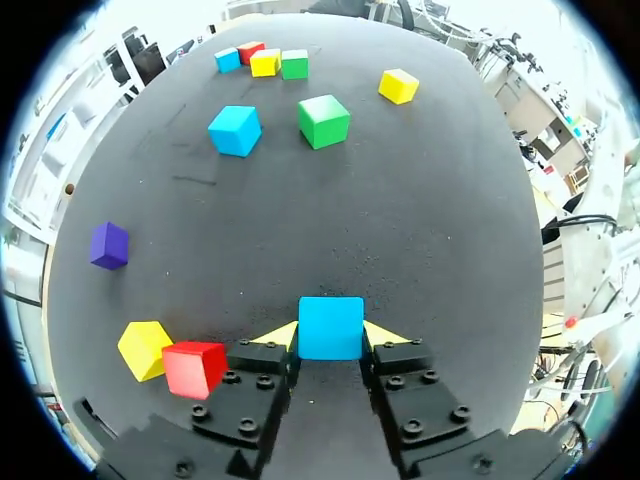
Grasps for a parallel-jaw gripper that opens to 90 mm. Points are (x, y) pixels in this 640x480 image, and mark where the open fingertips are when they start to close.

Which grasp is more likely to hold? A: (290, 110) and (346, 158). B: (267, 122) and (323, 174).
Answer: A

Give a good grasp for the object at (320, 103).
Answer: [[280, 150], [360, 117]]

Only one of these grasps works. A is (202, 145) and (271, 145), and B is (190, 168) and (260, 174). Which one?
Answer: A

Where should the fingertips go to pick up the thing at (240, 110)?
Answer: [[202, 167], [273, 114]]

